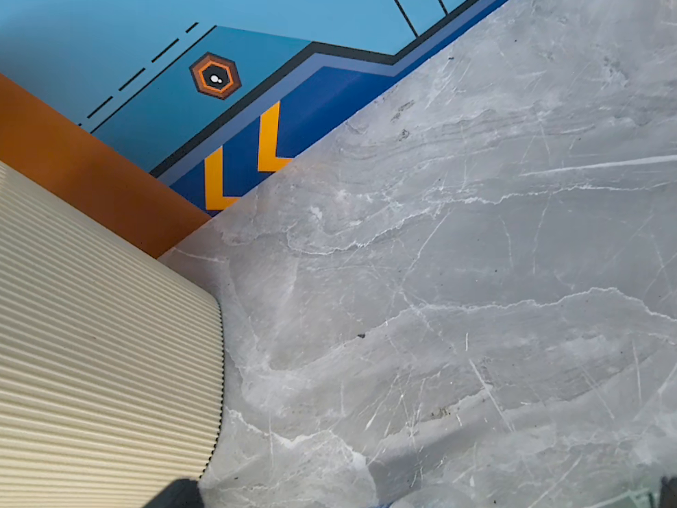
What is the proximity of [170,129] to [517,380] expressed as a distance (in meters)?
0.426

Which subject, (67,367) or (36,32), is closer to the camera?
(67,367)

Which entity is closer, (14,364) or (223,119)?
(14,364)

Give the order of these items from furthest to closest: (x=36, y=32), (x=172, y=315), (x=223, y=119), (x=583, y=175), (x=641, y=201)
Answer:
(x=223, y=119) → (x=36, y=32) → (x=172, y=315) → (x=583, y=175) → (x=641, y=201)

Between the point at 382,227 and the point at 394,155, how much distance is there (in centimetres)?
7.7

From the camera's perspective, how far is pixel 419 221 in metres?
0.381

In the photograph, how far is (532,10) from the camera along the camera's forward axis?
16.13 inches

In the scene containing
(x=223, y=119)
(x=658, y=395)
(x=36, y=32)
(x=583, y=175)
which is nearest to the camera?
(x=658, y=395)

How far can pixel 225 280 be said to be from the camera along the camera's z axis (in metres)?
0.516

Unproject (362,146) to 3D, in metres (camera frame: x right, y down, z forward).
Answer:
(0.027, -0.104, 0.476)

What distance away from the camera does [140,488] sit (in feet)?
1.226

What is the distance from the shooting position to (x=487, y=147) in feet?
1.215

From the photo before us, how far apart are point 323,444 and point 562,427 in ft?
0.560

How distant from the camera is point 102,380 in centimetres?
34.1

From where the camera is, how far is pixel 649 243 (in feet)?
0.830

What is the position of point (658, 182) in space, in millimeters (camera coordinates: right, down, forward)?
(207, -43, 265)

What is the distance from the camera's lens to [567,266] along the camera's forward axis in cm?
28.1

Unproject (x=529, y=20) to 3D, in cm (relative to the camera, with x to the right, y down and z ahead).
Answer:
(18.1, -20.7, 40.5)

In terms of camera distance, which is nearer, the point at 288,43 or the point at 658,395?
the point at 658,395

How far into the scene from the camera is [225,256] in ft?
1.761

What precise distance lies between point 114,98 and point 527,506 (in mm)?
488

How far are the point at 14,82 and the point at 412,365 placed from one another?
1.408 feet

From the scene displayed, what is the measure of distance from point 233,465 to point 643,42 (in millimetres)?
447
